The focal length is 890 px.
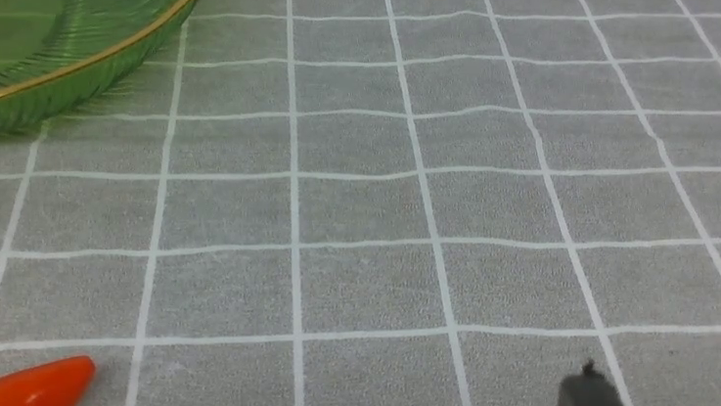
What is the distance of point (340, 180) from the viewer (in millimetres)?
326

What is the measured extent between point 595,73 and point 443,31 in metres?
0.070

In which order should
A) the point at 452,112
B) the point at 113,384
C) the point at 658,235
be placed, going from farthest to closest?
the point at 452,112 > the point at 658,235 > the point at 113,384

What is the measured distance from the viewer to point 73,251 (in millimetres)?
293

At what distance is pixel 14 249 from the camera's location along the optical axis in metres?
0.293

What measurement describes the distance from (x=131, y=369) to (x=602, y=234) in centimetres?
16.4

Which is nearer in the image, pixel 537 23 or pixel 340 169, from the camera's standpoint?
pixel 340 169

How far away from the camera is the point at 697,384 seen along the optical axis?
0.868ft

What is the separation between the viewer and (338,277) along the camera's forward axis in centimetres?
29.0

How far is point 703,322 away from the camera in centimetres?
28.3

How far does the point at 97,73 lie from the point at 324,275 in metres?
0.116

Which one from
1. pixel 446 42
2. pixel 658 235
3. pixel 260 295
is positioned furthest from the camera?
pixel 446 42

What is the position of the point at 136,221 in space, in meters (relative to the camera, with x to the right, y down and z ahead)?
(-0.078, 0.006, 0.306)

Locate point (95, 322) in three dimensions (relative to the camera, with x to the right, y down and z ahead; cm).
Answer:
(-8.2, 3.7, 27.2)

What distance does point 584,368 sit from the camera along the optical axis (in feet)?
0.876

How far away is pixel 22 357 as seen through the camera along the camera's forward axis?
261 millimetres

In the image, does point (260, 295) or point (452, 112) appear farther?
point (452, 112)

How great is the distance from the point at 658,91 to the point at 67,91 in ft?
0.781

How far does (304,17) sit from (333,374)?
0.204m

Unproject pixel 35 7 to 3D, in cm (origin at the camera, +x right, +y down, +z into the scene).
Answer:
(-14.8, -8.9, 40.6)

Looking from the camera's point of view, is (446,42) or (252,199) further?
(446,42)

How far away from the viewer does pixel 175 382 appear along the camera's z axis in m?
0.256

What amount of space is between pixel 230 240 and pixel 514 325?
99 millimetres
